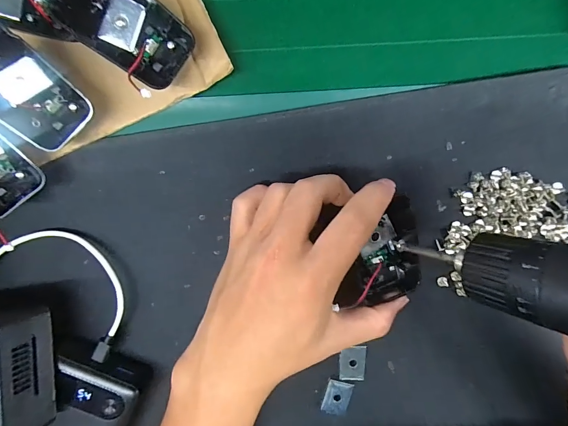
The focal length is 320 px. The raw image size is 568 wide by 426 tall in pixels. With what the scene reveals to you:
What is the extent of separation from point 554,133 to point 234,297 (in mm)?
244

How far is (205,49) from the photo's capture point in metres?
0.204

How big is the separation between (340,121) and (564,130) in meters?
0.158

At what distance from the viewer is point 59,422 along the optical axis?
0.741 feet

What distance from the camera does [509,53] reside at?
0.239 meters

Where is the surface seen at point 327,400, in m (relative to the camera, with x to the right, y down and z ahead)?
(0.034, 0.143, 0.252)

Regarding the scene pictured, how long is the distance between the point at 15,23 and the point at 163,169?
0.118 metres

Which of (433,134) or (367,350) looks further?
(367,350)

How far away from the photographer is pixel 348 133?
215 mm

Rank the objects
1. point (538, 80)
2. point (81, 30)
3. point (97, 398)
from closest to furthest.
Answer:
point (81, 30), point (538, 80), point (97, 398)

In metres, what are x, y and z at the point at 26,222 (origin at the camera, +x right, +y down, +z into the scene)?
(-0.168, 0.005, 0.210)

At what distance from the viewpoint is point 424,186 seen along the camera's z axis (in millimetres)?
224

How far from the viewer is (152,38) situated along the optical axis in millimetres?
196

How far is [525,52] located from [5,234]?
15.28 inches

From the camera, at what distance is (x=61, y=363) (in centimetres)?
22.4

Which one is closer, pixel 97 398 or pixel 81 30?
pixel 81 30

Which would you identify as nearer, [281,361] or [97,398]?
[281,361]

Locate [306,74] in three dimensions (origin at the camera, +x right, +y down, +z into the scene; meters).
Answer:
(0.017, -0.105, 0.233)

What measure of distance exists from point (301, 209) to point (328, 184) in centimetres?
2.7

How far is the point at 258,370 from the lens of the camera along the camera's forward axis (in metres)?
0.182

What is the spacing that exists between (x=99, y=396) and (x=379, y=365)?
20.3cm

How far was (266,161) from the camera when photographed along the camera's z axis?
0.718ft

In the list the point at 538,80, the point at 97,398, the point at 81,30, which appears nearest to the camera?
the point at 81,30
